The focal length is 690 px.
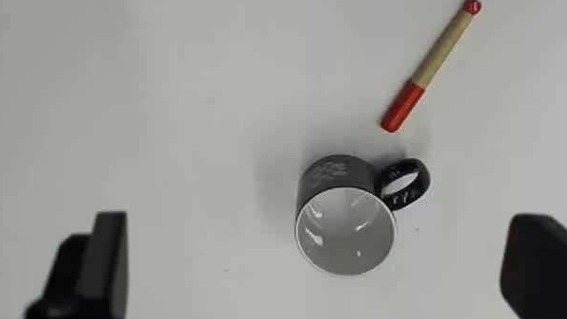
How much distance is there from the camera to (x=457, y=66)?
0.667 meters

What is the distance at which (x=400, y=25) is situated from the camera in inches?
25.99

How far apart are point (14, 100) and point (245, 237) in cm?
28.4

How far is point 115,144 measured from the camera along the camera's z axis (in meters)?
0.710

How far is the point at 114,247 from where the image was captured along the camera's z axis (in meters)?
0.135

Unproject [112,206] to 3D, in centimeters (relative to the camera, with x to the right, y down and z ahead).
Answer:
(-18.4, 5.1, 72.9)

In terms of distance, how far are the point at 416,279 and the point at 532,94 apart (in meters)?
0.211

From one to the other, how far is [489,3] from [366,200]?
207mm

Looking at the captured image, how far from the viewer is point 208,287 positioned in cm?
74.6

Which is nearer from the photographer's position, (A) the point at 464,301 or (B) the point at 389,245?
(B) the point at 389,245

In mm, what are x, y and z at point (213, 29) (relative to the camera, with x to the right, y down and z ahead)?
(-69, -126, 672)

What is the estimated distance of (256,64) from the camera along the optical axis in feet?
2.226

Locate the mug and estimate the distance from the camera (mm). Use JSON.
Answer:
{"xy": [336, 177], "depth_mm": 651}

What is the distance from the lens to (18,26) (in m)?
0.685

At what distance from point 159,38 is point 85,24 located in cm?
7.8

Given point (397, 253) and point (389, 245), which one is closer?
point (389, 245)

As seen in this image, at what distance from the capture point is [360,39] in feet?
2.183
